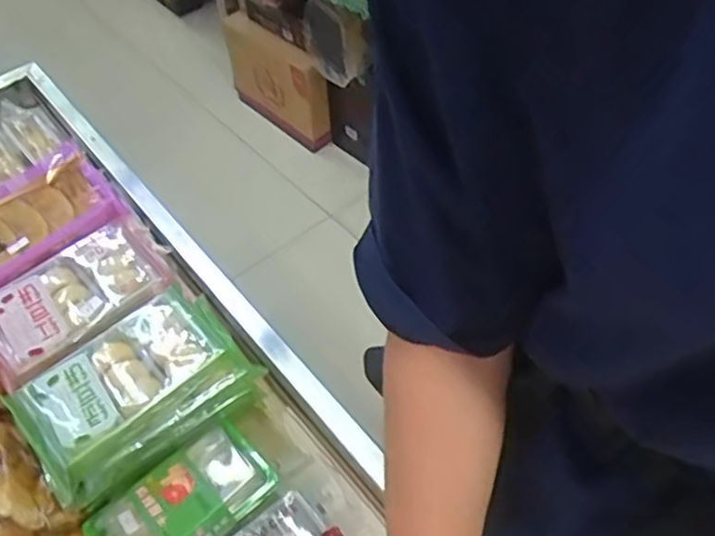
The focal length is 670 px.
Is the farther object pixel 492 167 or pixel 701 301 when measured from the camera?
pixel 492 167

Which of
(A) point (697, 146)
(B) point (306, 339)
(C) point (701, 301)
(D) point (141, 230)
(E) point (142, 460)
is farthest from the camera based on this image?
(B) point (306, 339)

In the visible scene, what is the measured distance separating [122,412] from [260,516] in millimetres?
169

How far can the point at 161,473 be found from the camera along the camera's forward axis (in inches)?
23.55

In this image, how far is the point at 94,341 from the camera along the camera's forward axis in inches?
22.62

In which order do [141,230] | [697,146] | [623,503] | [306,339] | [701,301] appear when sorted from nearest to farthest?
[697,146], [701,301], [623,503], [141,230], [306,339]

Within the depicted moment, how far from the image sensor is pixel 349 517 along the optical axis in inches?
24.85

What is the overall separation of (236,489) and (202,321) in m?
0.153

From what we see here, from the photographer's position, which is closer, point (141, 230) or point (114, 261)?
point (114, 261)

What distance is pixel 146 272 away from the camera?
62.1cm

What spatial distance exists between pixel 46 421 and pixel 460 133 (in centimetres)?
41.9

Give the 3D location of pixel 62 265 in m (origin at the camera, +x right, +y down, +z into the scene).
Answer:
(-0.282, -0.002, 0.622)

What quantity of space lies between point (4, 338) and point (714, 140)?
0.559 m

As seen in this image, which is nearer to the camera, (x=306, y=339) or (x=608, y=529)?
(x=608, y=529)

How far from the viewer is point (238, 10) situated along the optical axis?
6.548ft

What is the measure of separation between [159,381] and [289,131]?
5.386 ft

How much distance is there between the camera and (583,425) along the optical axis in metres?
0.397

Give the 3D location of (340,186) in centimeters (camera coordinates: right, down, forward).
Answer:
(-5.8, -26.3, 215.4)

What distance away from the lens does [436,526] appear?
0.416m

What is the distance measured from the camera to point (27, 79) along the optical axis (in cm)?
96.1

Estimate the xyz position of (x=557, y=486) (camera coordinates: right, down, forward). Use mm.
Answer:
(124, 137, 424)

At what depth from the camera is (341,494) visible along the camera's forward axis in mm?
646

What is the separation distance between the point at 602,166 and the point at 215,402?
44.9 centimetres
